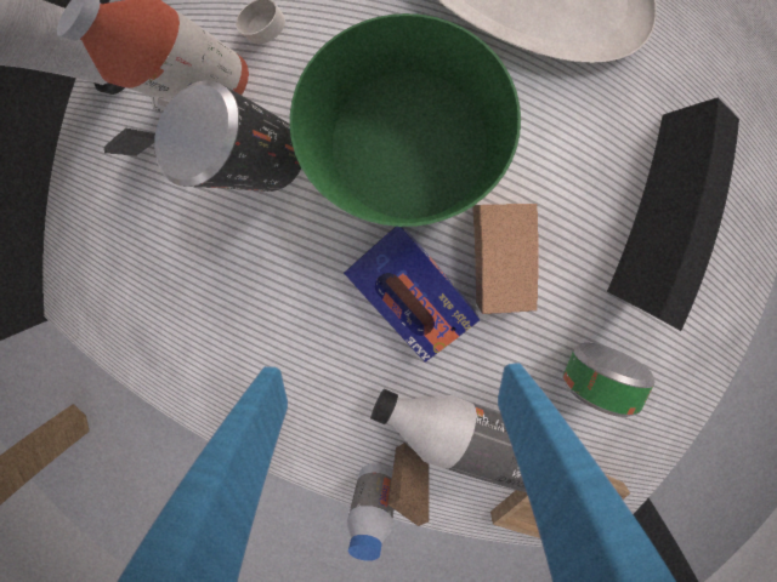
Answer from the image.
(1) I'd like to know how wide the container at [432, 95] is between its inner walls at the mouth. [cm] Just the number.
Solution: 13.1
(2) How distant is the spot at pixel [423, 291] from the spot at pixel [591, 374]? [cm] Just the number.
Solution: 15.3
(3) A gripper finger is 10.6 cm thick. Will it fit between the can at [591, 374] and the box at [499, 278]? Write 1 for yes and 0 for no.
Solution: 0
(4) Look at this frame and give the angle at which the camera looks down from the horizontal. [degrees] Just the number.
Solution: 75
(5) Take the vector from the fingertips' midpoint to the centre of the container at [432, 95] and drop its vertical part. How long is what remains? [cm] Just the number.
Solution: 11.0
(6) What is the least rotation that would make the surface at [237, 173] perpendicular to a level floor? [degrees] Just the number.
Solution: 0
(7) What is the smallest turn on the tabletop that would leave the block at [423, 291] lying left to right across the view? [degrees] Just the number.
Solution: 48
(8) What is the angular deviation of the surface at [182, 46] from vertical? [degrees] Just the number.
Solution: 0
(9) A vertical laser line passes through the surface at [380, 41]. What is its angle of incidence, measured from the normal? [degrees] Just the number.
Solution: 90
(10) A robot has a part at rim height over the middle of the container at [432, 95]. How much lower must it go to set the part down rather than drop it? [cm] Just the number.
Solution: 9.2
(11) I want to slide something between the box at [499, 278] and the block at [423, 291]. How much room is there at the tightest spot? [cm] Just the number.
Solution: 0.5
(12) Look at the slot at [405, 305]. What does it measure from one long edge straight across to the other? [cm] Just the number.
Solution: 2.2
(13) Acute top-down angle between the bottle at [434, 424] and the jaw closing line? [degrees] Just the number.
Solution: 25
